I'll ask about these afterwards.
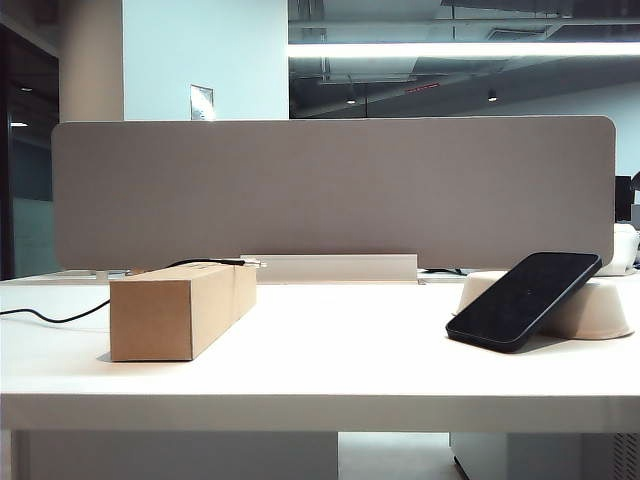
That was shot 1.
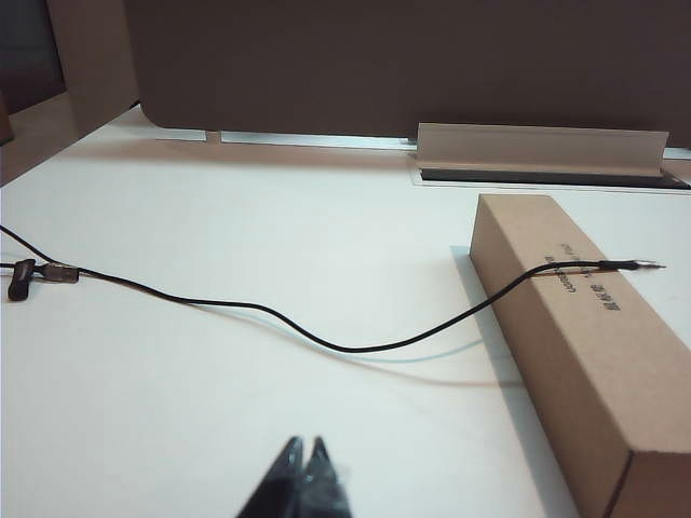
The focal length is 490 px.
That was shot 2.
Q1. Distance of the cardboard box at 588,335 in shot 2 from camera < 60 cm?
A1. Yep.

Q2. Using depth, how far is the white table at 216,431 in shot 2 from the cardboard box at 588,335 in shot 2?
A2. Approximately 21.9 cm.

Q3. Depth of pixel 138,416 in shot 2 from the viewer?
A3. Approximately 29.6 cm.

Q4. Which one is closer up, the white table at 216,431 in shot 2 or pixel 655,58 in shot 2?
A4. The white table at 216,431 in shot 2.

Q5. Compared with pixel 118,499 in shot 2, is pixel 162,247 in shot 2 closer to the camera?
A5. Nope.

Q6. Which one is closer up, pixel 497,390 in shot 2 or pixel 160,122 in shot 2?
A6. Pixel 497,390 in shot 2.

